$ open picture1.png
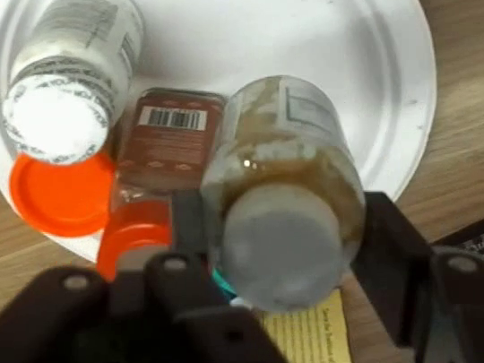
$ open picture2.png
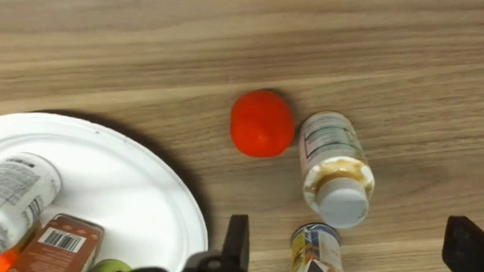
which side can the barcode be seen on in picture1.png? left
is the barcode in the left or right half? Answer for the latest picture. left
